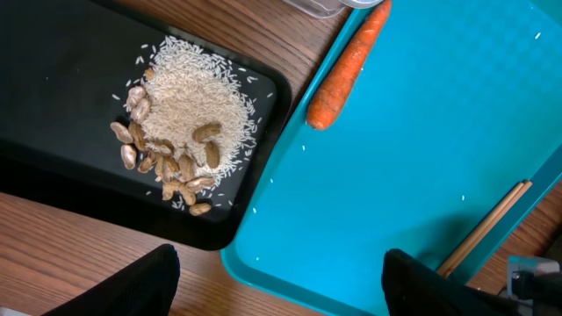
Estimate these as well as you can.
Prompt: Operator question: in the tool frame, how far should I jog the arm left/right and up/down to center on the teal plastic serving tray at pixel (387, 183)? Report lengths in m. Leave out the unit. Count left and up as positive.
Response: (-0.118, -0.091)

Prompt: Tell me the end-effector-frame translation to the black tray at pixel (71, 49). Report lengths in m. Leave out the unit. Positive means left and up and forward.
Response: (+0.184, +0.049, +0.193)

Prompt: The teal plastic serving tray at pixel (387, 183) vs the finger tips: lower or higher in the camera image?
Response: higher

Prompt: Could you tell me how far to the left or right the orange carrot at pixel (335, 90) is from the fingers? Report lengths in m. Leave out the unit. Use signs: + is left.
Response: -0.048

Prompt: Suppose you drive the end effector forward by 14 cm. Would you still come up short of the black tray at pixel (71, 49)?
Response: yep

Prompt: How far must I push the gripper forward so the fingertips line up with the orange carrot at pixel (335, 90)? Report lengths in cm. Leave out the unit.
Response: 18.6

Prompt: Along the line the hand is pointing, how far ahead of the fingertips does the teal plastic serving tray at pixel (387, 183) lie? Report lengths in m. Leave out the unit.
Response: 0.202

